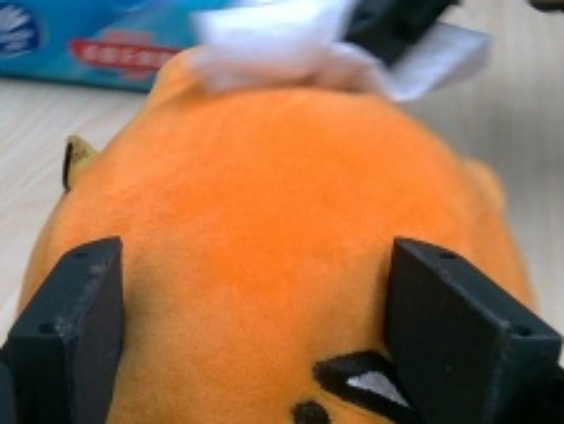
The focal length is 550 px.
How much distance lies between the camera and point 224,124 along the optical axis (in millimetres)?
109

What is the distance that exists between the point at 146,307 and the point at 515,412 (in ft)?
0.187

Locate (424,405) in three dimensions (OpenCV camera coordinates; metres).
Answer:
(0.021, 0.029, 0.085)

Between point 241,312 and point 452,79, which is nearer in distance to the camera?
point 241,312

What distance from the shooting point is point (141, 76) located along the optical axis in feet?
0.939

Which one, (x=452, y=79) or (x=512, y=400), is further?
(x=452, y=79)

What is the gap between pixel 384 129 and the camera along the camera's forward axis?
4.59 inches

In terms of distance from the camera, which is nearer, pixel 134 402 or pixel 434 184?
pixel 134 402

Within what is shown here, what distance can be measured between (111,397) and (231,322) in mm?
23

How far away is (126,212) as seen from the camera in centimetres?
9.8

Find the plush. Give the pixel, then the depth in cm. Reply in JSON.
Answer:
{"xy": [266, 179], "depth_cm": 10.3}

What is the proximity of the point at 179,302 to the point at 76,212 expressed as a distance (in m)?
0.028

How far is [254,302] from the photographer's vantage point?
0.302 feet

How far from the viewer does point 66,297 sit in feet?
0.230

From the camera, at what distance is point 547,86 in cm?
35.1

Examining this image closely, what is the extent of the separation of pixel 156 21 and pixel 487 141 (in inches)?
7.09

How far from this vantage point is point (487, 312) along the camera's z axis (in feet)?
0.243

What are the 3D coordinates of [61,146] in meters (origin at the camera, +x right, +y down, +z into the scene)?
(-0.109, -0.032, 0.258)
